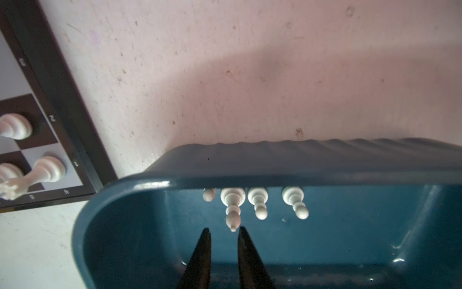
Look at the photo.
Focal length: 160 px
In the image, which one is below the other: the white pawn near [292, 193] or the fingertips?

the fingertips

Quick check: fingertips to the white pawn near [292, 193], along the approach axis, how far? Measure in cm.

3.3 centimeters

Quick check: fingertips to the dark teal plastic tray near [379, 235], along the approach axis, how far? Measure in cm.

3.0 centimeters

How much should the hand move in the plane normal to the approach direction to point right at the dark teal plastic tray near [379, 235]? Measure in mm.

right by 139 millimeters, then down by 43 millimeters

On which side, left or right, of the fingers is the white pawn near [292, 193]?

right

